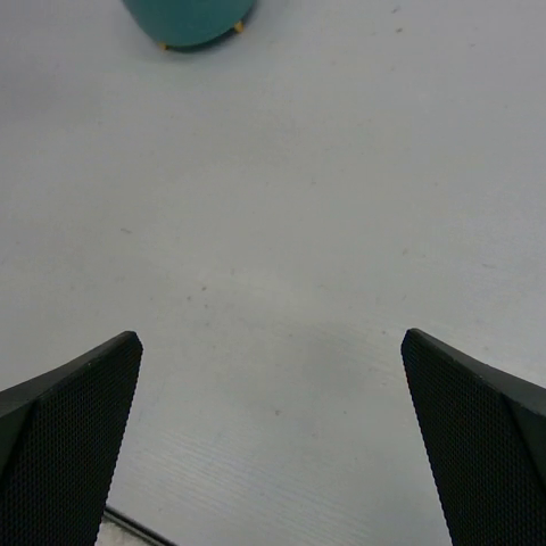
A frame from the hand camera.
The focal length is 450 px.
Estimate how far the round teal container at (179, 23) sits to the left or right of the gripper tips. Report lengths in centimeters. Something like 9.5 centimeters left.
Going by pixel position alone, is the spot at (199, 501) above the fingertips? No.
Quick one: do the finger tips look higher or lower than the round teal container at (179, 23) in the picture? The finger tips are lower in the picture.
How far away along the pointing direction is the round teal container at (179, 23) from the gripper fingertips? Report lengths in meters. About 0.397 meters, forward only.
